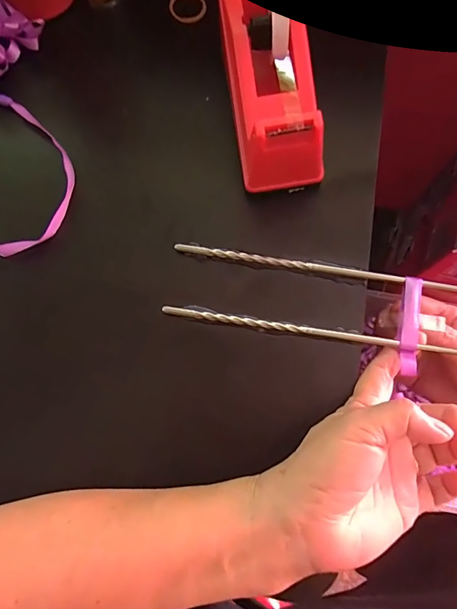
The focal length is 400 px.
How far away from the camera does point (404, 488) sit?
248 mm

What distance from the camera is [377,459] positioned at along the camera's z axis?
0.217 metres

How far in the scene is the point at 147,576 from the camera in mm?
215

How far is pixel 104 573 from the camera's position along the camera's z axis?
0.213 metres

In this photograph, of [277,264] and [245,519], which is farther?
[277,264]

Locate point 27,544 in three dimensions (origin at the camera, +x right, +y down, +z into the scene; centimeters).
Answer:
(-10.9, 13.1, 22.1)

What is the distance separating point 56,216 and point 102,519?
0.222m

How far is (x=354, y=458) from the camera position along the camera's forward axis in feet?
0.703

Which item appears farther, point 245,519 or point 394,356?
point 394,356

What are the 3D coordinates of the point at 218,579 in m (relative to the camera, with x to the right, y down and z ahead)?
(-0.005, 0.146, 0.217)

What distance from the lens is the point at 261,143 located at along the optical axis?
0.864 ft

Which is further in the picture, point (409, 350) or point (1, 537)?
point (409, 350)

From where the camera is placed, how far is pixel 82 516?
9.14 inches

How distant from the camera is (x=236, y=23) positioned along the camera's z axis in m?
0.281

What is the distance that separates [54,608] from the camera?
211 millimetres

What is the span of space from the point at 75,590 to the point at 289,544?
114 mm

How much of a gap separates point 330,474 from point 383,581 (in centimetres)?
40.4

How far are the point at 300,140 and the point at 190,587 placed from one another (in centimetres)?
27.3

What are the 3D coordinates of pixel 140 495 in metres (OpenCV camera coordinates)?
(-0.053, 0.115, 0.244)

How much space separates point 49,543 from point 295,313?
0.205 metres
